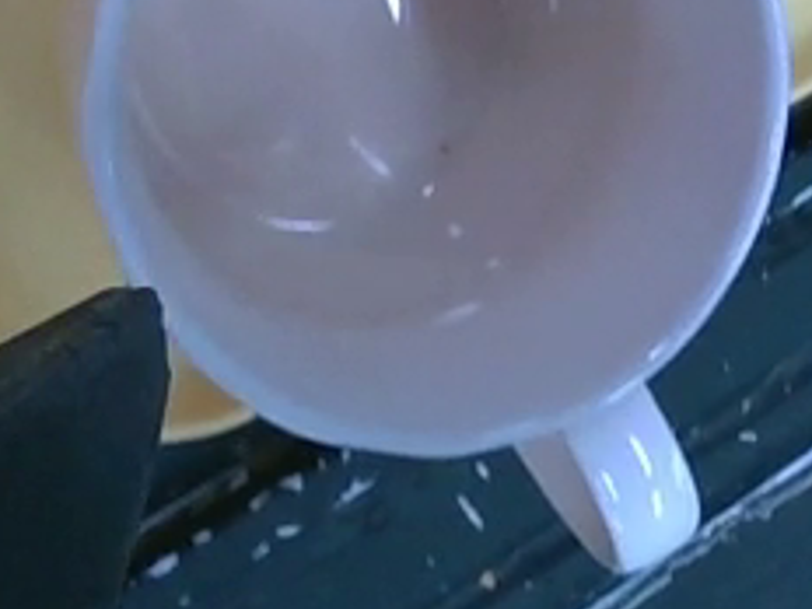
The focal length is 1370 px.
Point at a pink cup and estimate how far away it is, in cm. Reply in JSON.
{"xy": [439, 57], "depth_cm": 24.3}
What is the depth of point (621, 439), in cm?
19.4
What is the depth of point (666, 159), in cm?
19.3
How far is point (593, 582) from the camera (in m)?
0.287
